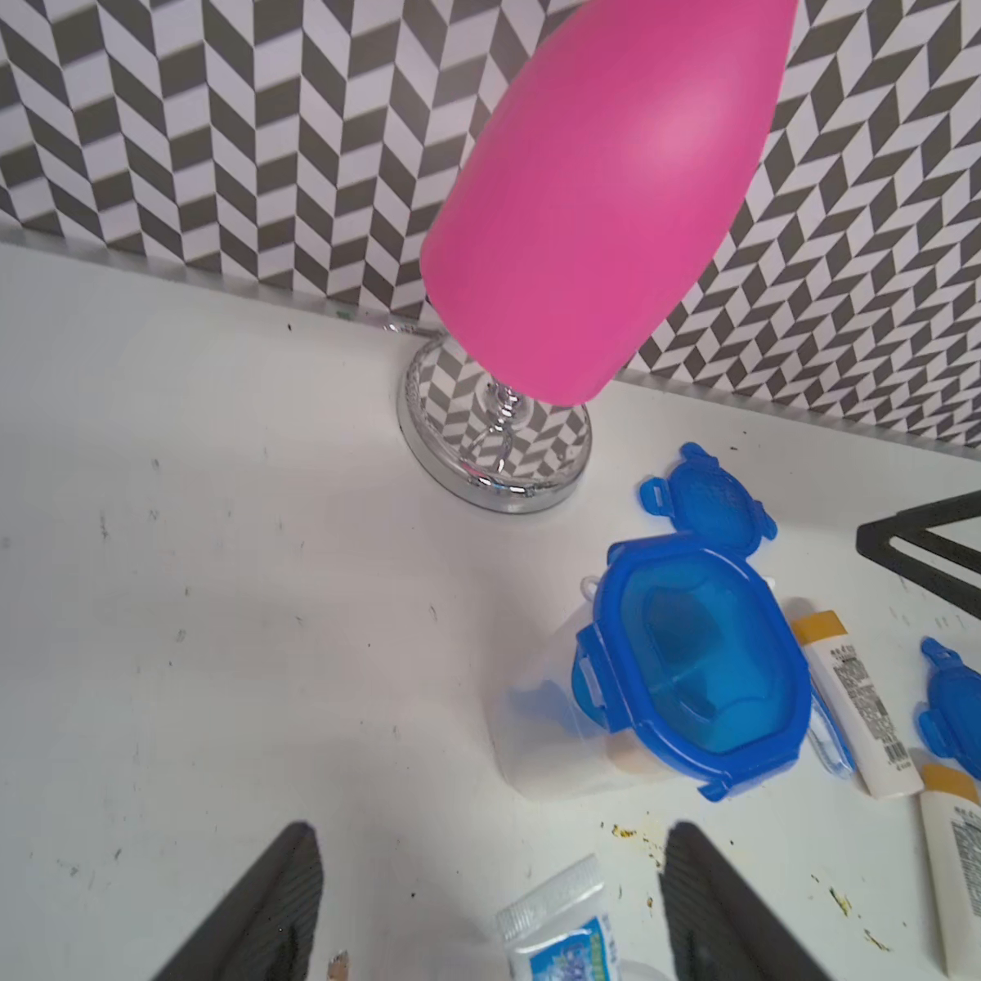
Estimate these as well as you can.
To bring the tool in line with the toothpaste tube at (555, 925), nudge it right.
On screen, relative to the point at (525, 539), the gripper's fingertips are lower.
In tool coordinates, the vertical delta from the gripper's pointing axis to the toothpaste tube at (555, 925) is 20 cm down.
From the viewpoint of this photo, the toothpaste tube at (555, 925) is 27 cm away.
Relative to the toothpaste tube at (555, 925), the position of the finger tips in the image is higher.
